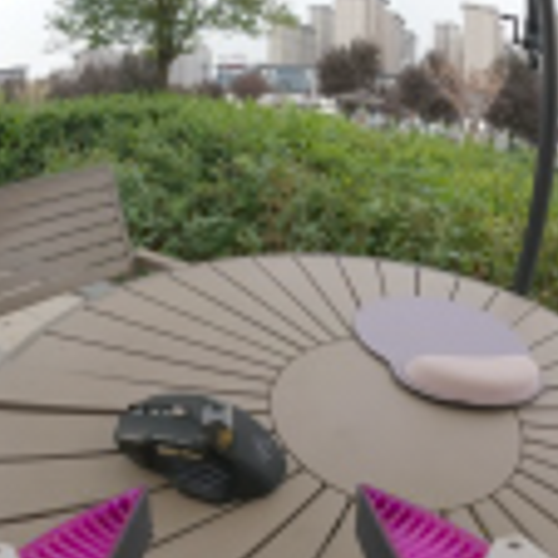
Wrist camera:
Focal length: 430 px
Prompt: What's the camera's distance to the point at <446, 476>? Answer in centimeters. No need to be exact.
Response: Maybe 29 cm.

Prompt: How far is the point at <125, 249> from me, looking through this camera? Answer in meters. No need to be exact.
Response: It's about 1.08 m away.

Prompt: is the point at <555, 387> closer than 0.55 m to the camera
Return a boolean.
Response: True

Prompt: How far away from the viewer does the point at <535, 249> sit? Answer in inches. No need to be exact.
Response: Close to 37 in.

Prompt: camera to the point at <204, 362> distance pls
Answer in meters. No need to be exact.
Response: 0.42 m, roughly.

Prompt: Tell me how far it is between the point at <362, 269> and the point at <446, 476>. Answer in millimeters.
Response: It's about 436 mm.

